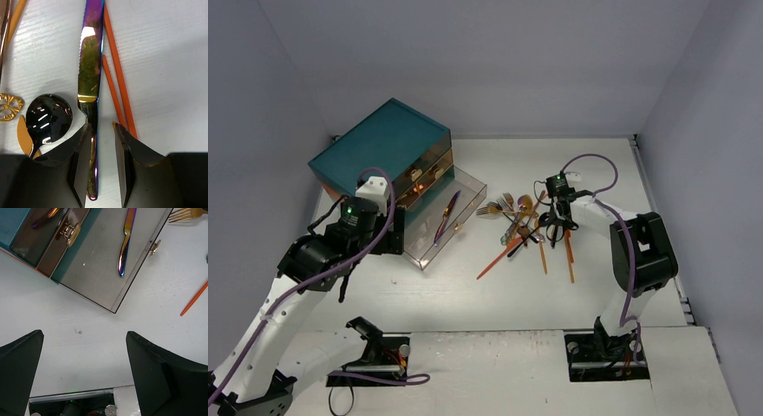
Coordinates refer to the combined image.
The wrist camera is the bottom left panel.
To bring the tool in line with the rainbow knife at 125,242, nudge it right.
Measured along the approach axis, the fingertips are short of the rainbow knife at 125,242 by 28.9 cm.
